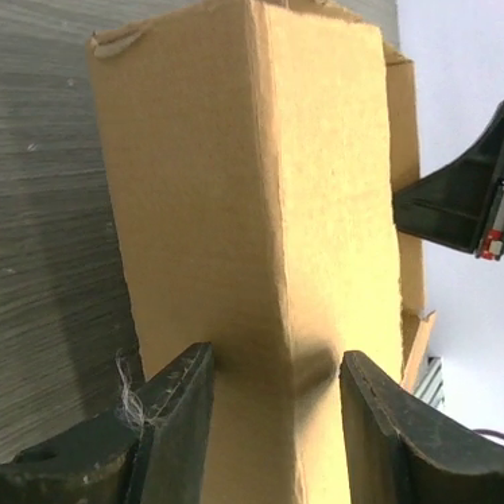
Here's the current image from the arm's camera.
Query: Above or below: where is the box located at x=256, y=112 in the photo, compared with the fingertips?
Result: above
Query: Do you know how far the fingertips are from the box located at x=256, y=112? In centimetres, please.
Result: 6.4 centimeters
